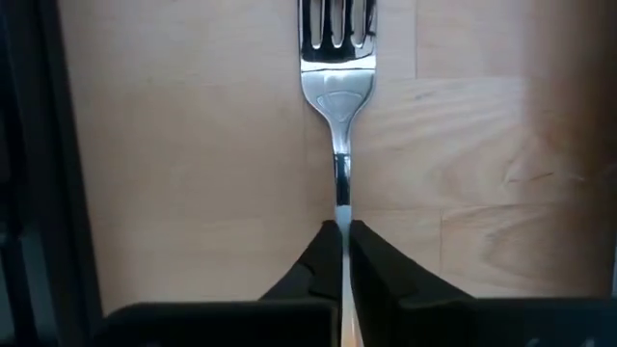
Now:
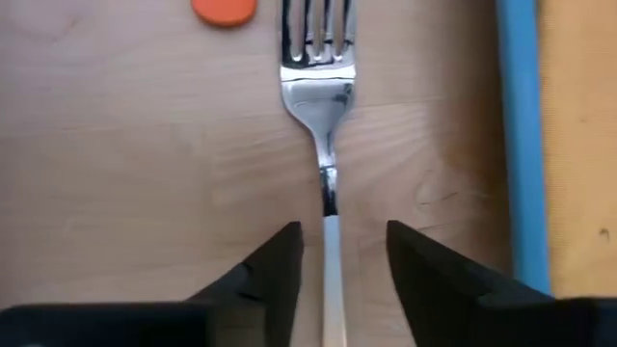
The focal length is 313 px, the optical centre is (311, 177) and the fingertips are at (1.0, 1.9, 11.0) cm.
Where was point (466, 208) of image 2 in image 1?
[560, 190]
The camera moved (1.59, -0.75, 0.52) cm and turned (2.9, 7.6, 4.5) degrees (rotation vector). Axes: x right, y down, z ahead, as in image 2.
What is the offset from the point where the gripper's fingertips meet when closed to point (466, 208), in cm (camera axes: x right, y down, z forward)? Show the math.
Same point in image 1: (560, 190)
Lens distortion: small
Corrected for the turn = (560, 190) rotated by (-2.9, -7.6, -4.5) degrees = (500, 188)
Shift in x = 500 - 466 = 34 px
Pixels from centre = 500 - 311 = 189 px
Depth = (focal length · move right - pixels from centre · move ahead) / shift = (313 · 1.59 - 189 · 0.52) / 34 = (497.67 - 98.28) / 34 = 399.39 / 34 = 11.7 cm
Right of the camera = (x - centre x) · depth / focal length = (466 - 311) · 11.7 / 313 = 5.8 cm
Down from the camera = (y - centre y) · depth / focal length = (208 - 177) · 11.7 / 313 = 1.2 cm
Offset = (right, down, depth) - fingertips = (5.8, 1.2, 11.7) - (1.0, 1.9, 11.0) = (4.8, -0.7, 0.7) cm
Between the fingers? maybe
